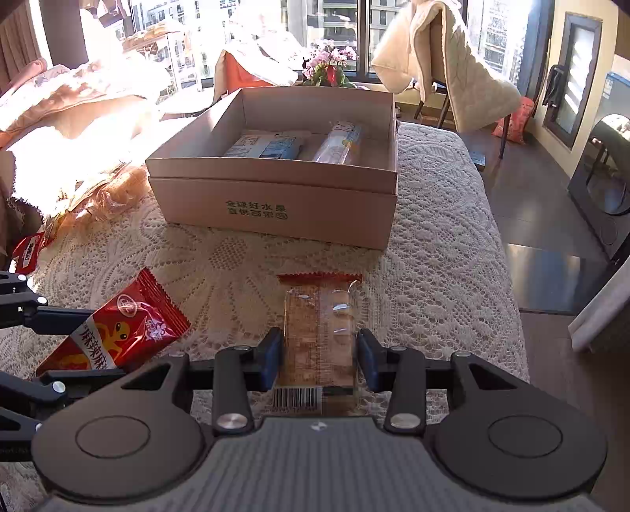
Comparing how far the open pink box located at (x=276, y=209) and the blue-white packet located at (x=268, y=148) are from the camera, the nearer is the open pink box.
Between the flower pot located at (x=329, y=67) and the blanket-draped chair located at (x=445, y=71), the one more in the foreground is the blanket-draped chair.
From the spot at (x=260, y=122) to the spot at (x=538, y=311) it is 99.3 cm.
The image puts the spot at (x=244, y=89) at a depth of 32.5 cm.
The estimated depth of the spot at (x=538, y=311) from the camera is 78.1 cm.
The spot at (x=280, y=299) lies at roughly 19.5 cm from the camera.
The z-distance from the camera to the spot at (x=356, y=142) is 28.4 cm.
